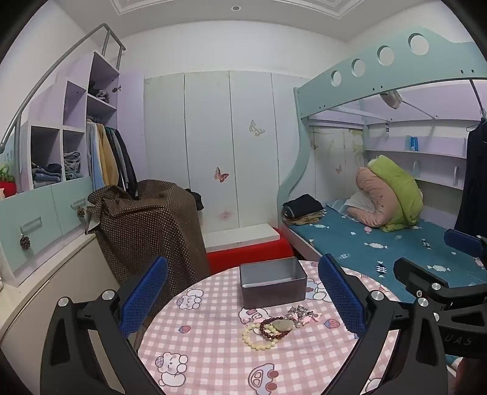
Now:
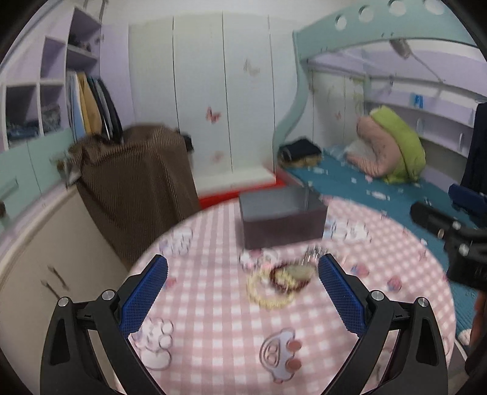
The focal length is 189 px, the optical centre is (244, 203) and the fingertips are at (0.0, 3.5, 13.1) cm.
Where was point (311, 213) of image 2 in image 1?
[296, 281]
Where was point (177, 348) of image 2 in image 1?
[190, 373]
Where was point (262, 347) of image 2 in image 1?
[250, 374]
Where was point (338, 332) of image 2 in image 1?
[306, 367]
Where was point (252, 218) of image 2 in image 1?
[249, 284]
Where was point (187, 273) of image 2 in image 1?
[199, 323]
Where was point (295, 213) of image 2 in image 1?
[283, 281]
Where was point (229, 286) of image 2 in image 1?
[230, 333]
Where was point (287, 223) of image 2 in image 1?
[277, 289]
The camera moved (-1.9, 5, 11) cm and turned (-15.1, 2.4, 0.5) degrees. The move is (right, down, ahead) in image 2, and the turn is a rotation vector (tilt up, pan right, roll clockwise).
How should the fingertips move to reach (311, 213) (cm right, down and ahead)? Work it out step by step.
Same point in image 1: (296, 281)
Lens distortion: too large to triangulate
Estimated depth ≈ 29.4 cm
Right of the camera ≈ 10.8 cm
Down from the camera ≈ 1.6 cm
Offset = (right, down, depth) − fingertips = (10.8, 1.6, 29.4) − (0.0, 3.5, 13.1) = (10.8, -1.9, 16.3) cm
Between the fingers? no
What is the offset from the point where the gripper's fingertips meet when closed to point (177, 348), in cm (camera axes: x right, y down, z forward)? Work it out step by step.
Same point in image 1: (190, 373)
Lens distortion: too large to triangulate
Estimated depth ≈ 17.0 cm
Right of the camera ≈ -8.3 cm
Down from the camera ≈ 17.9 cm
Offset = (right, down, depth) − fingertips = (-8.3, 17.9, 17.0) − (0.0, 3.5, 13.1) = (-8.3, 14.4, 3.9) cm
Between the fingers? no
